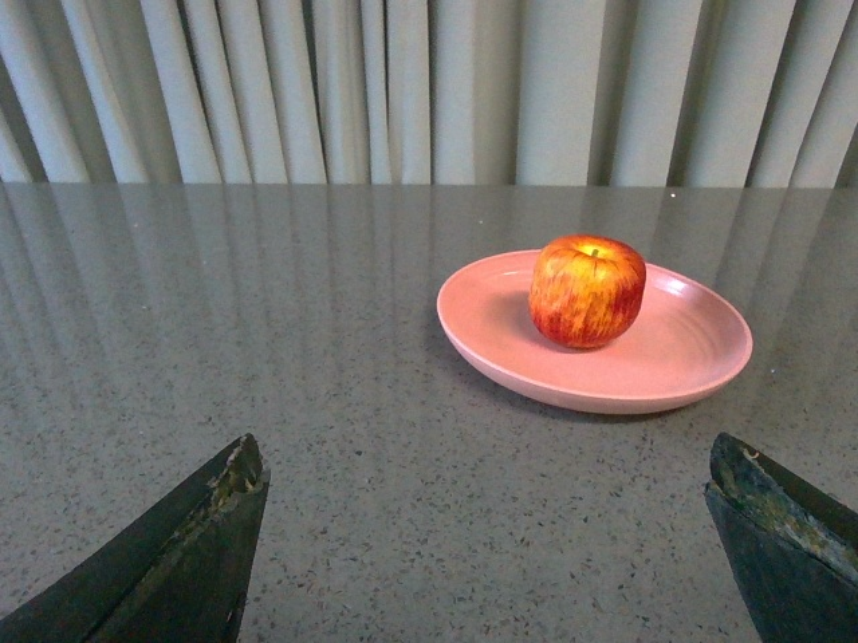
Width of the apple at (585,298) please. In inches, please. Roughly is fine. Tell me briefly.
For the apple at (585,298), the width is 3 in.
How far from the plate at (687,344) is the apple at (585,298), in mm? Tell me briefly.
Measured in 3D, the distance from the apple at (585,298) to the plate at (687,344) is 91 mm.
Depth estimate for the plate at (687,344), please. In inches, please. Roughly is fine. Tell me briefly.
The plate at (687,344) appears at a camera distance of 14 in.
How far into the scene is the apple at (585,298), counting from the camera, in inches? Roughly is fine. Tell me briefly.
The apple at (585,298) lies at roughly 12 in from the camera.
